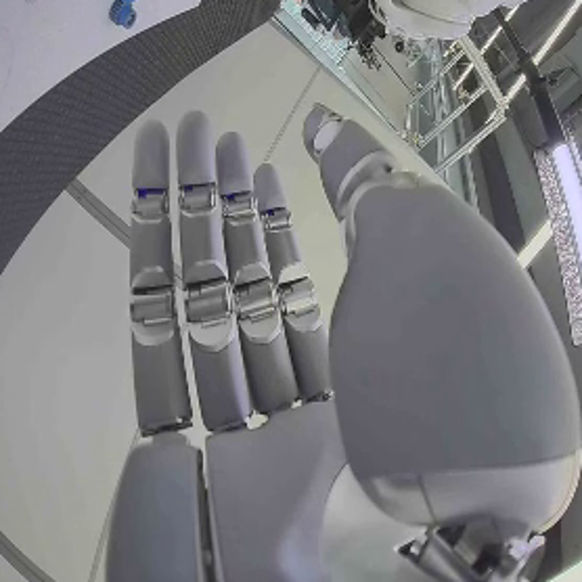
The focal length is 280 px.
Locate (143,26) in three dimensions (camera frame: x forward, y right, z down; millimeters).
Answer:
(245, -184, -228)

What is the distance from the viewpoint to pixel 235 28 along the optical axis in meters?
0.478

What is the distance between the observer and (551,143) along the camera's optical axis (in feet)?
1.291

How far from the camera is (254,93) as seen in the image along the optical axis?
1161 millimetres

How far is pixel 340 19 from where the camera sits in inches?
58.03

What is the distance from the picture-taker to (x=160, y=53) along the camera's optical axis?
0.318 m

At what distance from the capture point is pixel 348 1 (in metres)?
1.349

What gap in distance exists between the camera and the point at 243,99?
115.1 centimetres

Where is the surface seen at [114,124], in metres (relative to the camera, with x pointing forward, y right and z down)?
(0.326, -0.252, -0.168)

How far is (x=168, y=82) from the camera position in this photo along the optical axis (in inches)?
15.79

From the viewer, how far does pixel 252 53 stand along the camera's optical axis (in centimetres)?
113.0
